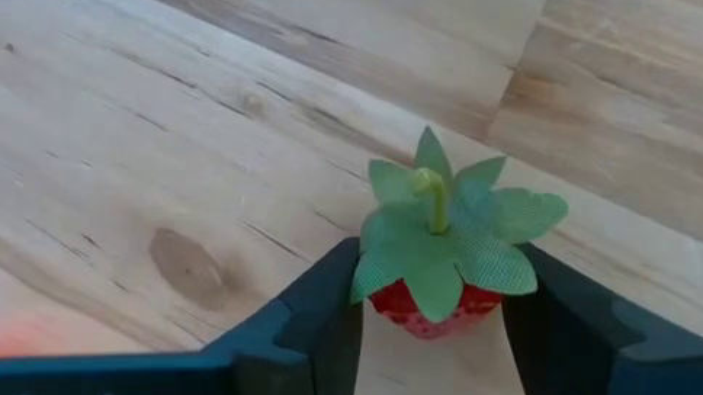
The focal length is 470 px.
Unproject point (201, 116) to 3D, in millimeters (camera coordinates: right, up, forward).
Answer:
(-40, 22, 128)

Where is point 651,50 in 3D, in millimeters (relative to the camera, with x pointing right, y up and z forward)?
(60, 29, 88)

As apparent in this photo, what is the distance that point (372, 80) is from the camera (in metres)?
0.110

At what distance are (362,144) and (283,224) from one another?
3.0 centimetres

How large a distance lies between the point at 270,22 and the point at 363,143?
3.8 cm

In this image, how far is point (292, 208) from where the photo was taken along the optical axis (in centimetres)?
12.3

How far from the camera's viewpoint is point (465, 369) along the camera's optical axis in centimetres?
11.3

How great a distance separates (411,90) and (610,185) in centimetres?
4.8

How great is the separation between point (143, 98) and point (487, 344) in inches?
4.39

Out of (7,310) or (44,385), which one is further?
(7,310)

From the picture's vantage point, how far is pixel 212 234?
133 mm

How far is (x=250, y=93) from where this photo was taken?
0.400 ft

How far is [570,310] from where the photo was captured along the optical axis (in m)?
0.068

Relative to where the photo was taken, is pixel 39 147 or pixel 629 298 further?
pixel 39 147

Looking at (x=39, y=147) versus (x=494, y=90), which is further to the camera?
(x=39, y=147)

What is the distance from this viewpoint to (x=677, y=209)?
91 millimetres

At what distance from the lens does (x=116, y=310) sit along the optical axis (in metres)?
0.148
